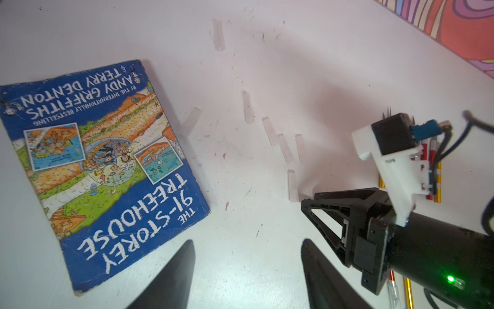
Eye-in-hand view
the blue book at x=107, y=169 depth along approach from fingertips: 0.090 m
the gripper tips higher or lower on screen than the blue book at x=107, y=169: lower
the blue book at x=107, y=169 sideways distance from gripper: left: 0.146 m
